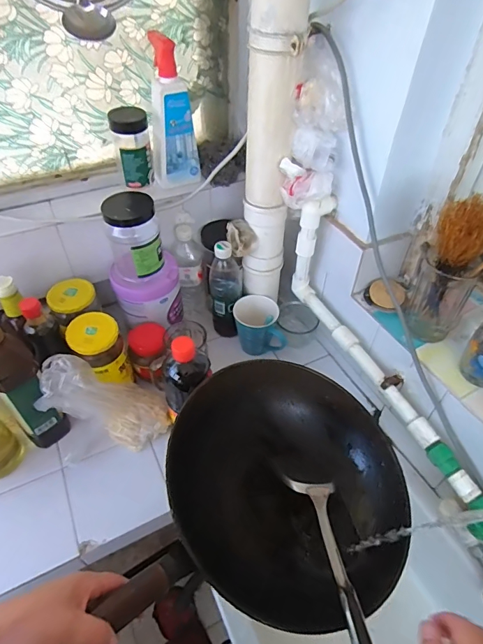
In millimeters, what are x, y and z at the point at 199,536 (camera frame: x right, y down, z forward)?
(-50, 254, 485)

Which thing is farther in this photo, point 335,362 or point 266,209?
point 335,362

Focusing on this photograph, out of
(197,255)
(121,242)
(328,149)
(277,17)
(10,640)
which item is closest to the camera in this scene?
(10,640)

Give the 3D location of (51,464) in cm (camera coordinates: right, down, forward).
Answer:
(-33.2, 25.0, 71.8)

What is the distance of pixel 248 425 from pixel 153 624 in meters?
0.87

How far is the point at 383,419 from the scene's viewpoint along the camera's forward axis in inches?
31.30

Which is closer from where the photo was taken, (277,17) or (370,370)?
(277,17)

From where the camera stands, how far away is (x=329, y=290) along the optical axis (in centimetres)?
79.6

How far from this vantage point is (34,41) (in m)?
0.62

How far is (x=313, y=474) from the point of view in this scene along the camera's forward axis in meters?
0.63

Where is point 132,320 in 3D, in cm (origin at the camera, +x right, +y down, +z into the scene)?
(-21.3, -0.2, 80.4)

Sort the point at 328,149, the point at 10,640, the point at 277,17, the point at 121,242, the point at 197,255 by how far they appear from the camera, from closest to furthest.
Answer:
the point at 10,640, the point at 277,17, the point at 328,149, the point at 121,242, the point at 197,255

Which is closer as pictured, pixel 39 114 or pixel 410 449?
pixel 39 114

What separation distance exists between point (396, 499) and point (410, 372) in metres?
0.20

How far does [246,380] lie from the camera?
1.998 ft

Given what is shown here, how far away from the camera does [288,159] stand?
0.63m

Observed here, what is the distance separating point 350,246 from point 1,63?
24.17 inches

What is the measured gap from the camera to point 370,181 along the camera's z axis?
2.011ft

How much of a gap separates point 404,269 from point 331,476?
38.5 centimetres

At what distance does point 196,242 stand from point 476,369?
0.55 m

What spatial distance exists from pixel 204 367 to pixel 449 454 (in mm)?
388

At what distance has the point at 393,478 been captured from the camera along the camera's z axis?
22.62 inches

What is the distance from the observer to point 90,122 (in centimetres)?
73.3
